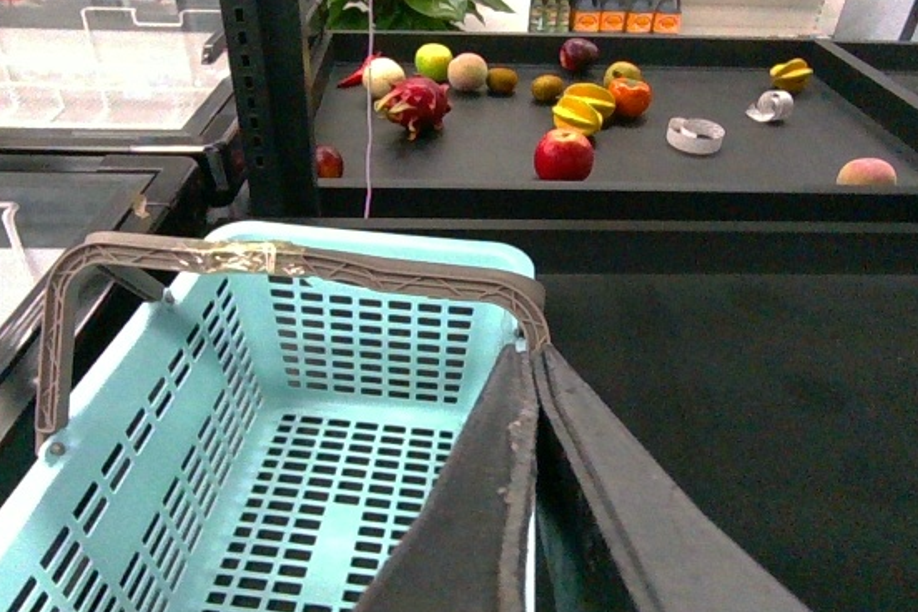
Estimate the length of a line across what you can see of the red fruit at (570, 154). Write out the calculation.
Actual size ≈ 9.0 cm
Opposite edges: (536, 152), (592, 156)
Size in pixels = sqrt((592 - 536)^2 + (156 - 152)^2) = 56 px
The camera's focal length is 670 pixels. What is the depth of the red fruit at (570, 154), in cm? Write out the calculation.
Distance from the camera = focal length * actual size / size in pixels = 670 * 9.0 / 56 = 107.7 cm
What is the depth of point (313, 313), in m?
0.61
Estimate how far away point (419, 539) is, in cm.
6.2
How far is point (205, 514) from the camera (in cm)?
53.8
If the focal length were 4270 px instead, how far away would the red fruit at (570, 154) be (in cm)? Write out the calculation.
Distance from the camera = focal length * actual size / size in pixels = 4270 * 9.0 / 56 = 686.2 cm
